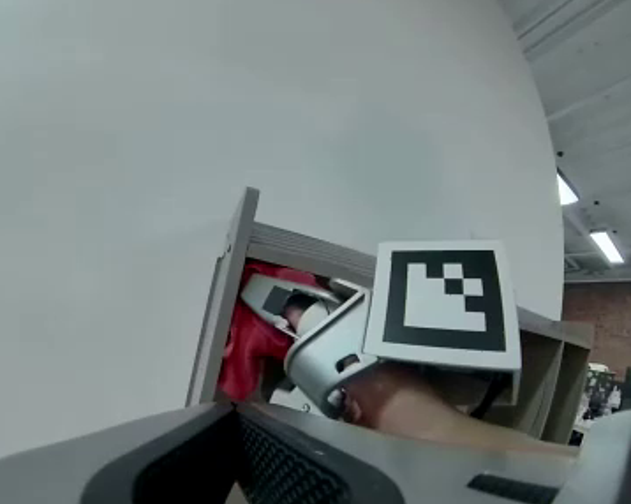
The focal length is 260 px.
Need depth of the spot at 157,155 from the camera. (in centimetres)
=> 31.0 centimetres
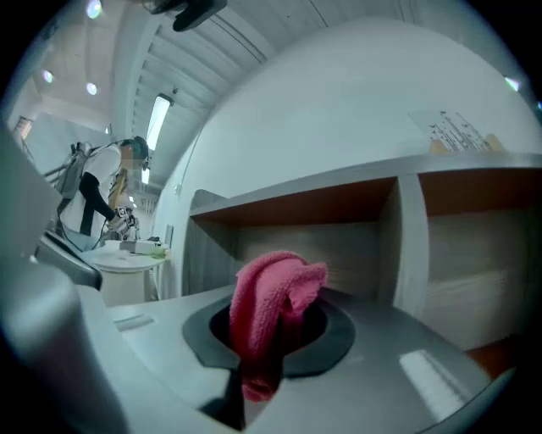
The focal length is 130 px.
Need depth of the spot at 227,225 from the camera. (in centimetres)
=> 30.3 centimetres
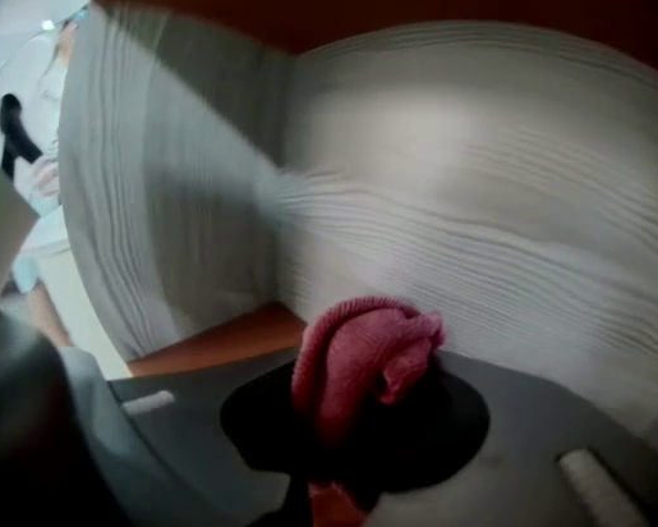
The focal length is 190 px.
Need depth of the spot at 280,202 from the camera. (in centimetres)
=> 13.6 centimetres
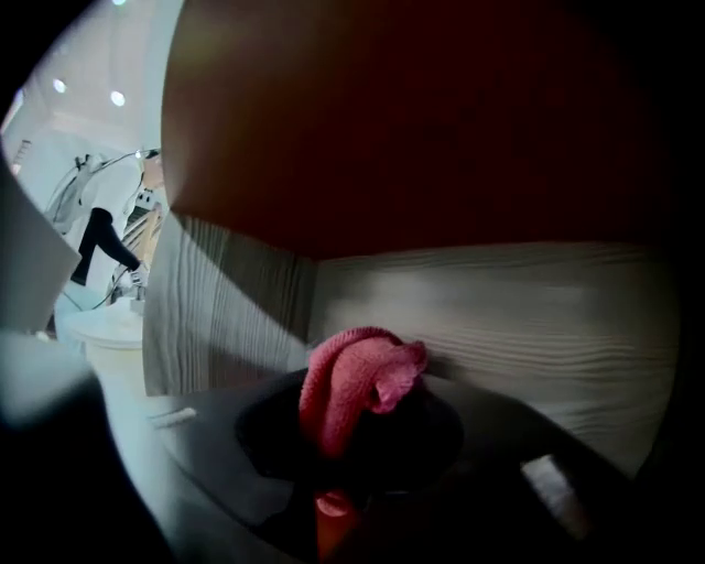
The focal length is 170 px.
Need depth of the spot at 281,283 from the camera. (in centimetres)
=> 13.6 centimetres
